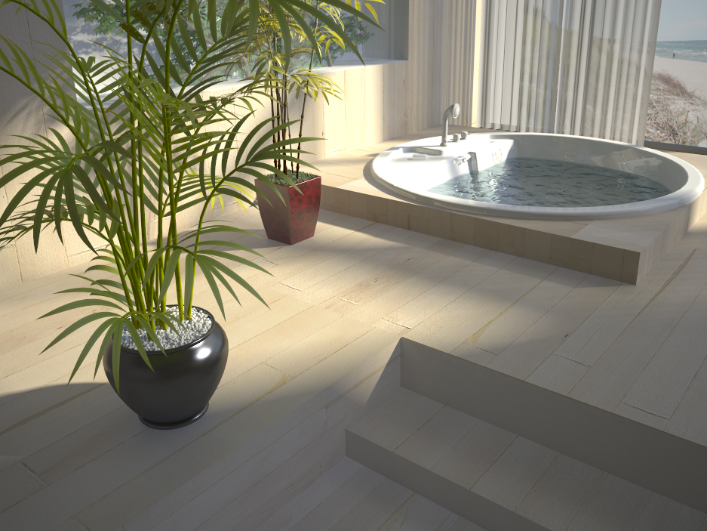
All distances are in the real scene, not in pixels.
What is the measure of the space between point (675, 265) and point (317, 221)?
1.50 m

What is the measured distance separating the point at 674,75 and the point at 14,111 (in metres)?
13.2

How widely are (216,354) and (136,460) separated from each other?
29 centimetres

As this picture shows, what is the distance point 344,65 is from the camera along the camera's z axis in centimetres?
370

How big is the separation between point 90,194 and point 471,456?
3.93ft

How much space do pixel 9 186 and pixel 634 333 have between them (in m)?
2.17

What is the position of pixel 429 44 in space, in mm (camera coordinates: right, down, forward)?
(492, -1421, 4224)

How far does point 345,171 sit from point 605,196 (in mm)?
1305

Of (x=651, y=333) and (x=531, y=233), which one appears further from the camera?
(x=531, y=233)

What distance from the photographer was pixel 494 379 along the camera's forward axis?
74.2 inches

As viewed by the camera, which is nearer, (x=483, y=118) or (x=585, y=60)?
(x=585, y=60)

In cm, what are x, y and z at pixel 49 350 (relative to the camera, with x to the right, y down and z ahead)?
(-91, 25, 203)

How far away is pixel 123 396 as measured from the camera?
5.20ft

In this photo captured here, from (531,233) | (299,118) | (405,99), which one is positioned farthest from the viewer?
(405,99)

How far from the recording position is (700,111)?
1285 centimetres

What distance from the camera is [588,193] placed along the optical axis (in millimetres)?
3339

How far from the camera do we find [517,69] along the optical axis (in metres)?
4.56

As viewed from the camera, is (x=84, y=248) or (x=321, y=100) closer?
(x=84, y=248)

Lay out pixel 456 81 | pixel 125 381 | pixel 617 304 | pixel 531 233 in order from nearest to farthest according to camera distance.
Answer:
pixel 125 381, pixel 617 304, pixel 531 233, pixel 456 81

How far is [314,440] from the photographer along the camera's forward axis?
183 cm

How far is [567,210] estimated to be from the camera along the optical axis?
8.75ft

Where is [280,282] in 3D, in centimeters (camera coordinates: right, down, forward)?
(-27, 6, 246)

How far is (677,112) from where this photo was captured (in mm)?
12987
